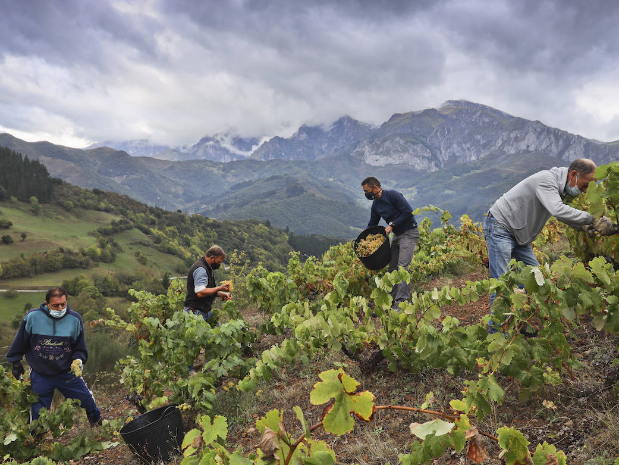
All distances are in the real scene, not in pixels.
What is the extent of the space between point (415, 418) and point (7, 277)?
89.4 meters

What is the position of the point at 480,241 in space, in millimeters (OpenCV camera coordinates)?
(3251, 174, 7211)

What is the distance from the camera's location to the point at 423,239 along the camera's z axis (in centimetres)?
862

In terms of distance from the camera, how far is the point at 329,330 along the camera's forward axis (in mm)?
3315

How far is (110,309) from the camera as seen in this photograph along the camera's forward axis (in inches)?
255

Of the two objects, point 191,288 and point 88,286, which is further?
point 88,286

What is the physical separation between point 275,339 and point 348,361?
2599 mm

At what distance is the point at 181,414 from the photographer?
14.6ft

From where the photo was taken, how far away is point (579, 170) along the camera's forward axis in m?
3.78

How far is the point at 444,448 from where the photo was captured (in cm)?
141

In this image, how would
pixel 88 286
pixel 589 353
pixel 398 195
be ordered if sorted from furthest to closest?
pixel 88 286 → pixel 398 195 → pixel 589 353

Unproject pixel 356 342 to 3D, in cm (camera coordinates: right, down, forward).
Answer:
(43, 101, 347)

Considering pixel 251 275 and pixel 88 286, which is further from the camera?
pixel 88 286

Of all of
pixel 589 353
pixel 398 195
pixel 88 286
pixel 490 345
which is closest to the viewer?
pixel 490 345

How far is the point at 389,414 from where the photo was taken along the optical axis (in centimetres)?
335

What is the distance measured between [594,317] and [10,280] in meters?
90.1

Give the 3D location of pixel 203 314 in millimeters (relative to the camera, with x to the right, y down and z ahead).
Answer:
(-1679, 1299, 5988)

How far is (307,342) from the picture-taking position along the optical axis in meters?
3.59

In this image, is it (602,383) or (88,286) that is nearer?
(602,383)

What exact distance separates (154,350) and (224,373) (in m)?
1.08

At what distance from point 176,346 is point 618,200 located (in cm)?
490

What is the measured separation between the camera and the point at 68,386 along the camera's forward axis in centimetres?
506

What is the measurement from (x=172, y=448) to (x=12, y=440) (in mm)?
1643
